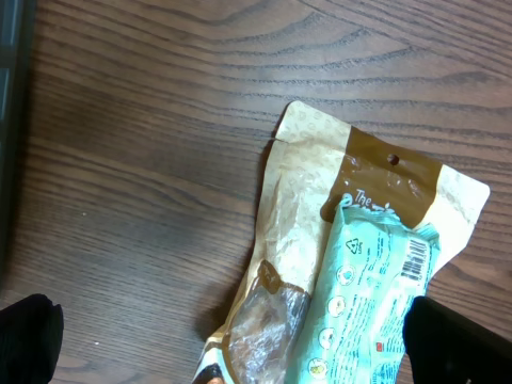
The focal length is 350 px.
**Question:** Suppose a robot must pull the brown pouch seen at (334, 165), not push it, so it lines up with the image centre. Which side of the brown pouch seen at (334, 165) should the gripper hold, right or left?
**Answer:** Left

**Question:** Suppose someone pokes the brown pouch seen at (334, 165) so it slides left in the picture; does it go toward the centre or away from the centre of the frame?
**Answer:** Toward the centre

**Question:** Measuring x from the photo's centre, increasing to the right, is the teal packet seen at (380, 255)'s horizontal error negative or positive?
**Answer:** Positive

